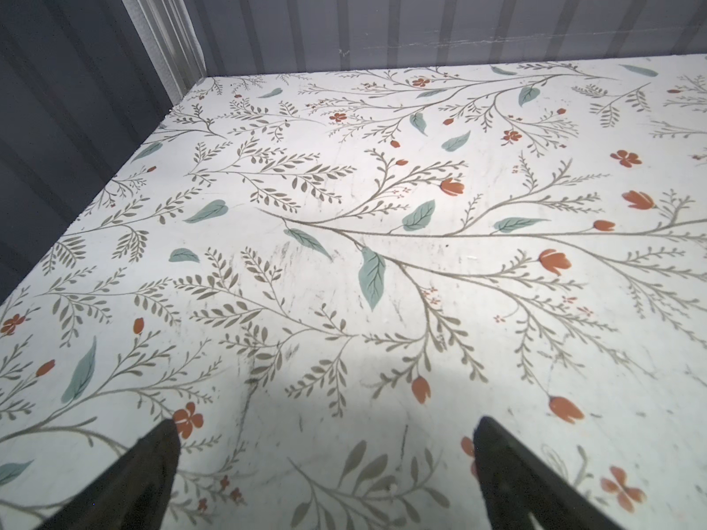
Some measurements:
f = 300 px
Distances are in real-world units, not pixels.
The direct distance between point column 382, row 168 and point column 640, row 109 works out to 203 millimetres.
The straight-line distance between point column 36, row 389 and point column 375, row 229 is 204 millimetres.
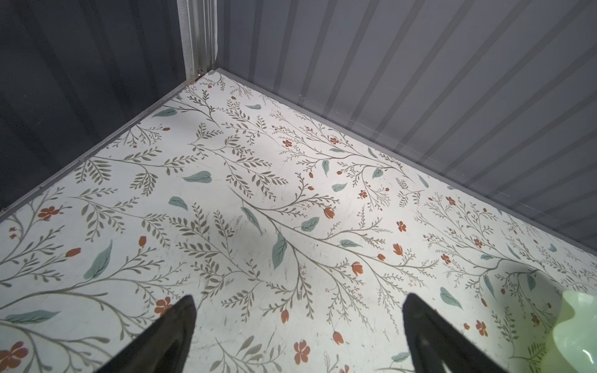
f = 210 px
The direct distance between point column 529, row 258 and point column 131, row 276 works out to 575 millimetres.
The straight-line distance between point column 427, row 146 and point column 144, row 342 is 489 millimetres.
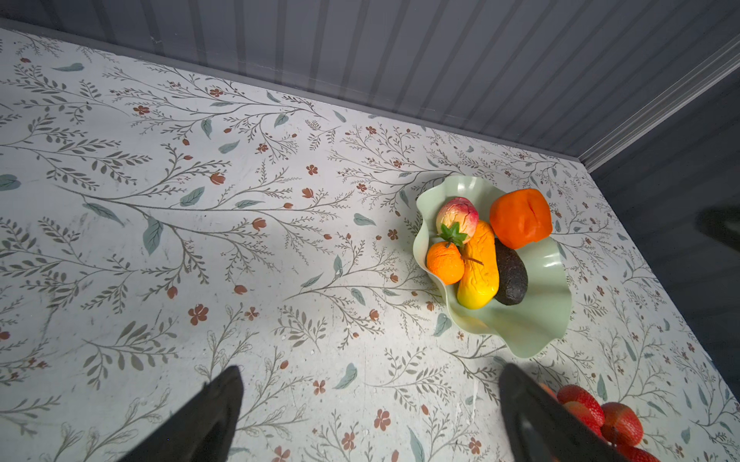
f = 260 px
The direct distance between point column 472, row 383 and point column 513, row 199 works out to 214 millimetres.
The straight-line distance between point column 433, row 270 and point column 474, row 183 is 148 millimetres.
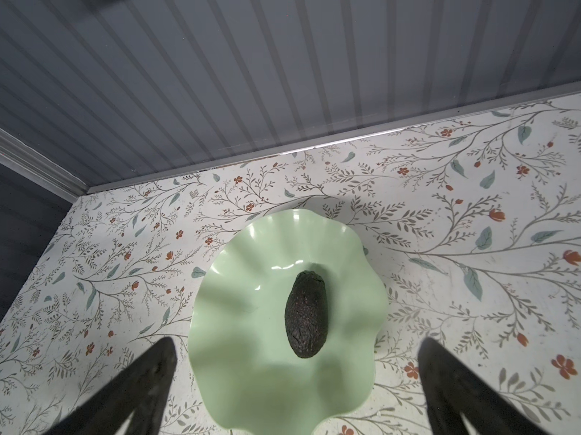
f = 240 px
The direct distance between point column 70, row 71 and point column 65, row 291 works out to 385 millimetres.
The straight-line distance between point column 401, row 98 and point column 499, row 162 is 177 millimetres.
